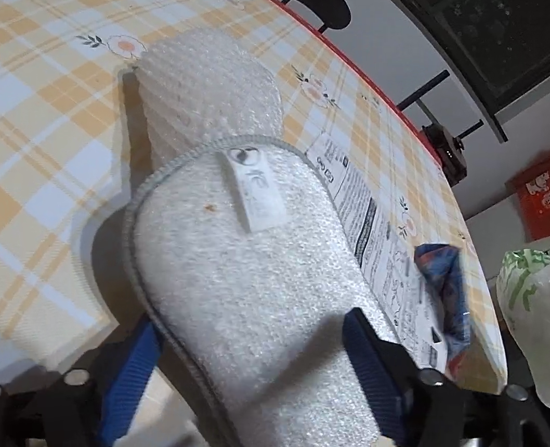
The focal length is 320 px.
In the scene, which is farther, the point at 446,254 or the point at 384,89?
the point at 384,89

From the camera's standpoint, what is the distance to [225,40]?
0.527ft

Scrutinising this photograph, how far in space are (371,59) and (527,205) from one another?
1.089 m

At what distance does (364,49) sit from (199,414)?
55.81 inches

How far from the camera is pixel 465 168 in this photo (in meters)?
1.142

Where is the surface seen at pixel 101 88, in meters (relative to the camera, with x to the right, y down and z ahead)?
(-0.103, -0.082, 0.159)

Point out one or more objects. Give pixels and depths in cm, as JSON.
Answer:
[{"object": "printed leaflet", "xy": [379, 234], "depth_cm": 19.9}, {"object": "crumpled blue wrapper", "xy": [446, 286], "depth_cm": 22.0}, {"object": "white padded pouch", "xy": [244, 275], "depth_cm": 10.4}]

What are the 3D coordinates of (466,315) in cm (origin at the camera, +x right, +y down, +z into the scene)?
(14.1, 6.5, 19.7)

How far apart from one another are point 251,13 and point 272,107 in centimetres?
30.2

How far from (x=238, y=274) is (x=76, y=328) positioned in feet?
0.228

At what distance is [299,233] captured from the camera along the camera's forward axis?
11.1 cm

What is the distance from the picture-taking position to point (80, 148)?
13.6 centimetres

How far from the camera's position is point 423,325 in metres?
0.195

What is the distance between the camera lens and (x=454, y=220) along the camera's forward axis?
0.441 m

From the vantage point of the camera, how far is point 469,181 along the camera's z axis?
1600mm

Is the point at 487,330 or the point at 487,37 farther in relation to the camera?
the point at 487,37

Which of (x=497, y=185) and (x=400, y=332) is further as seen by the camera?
(x=497, y=185)

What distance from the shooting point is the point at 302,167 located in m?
0.120
